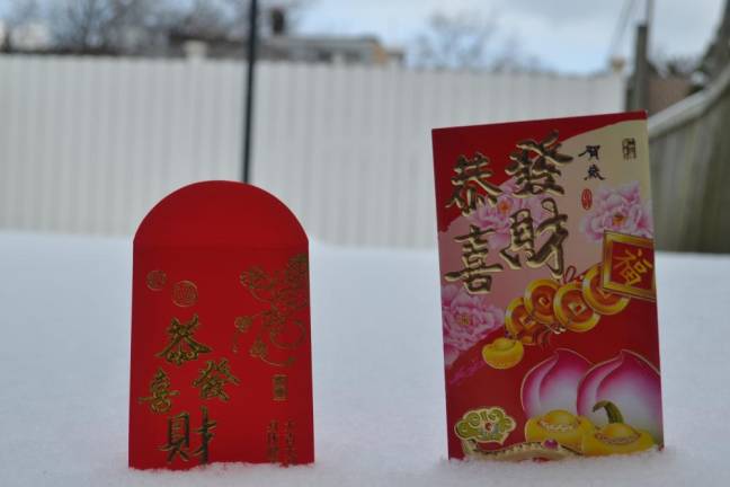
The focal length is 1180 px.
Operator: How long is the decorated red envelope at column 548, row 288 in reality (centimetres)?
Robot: 15.9 centimetres
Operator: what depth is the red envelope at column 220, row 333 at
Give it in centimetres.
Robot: 56.0 centimetres
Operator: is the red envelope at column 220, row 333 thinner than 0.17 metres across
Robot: yes
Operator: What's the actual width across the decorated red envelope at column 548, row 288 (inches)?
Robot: 3.9 inches
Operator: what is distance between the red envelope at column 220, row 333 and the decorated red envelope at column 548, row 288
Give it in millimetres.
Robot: 157 millimetres
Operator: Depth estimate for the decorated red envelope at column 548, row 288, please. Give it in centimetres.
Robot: 56.1 centimetres
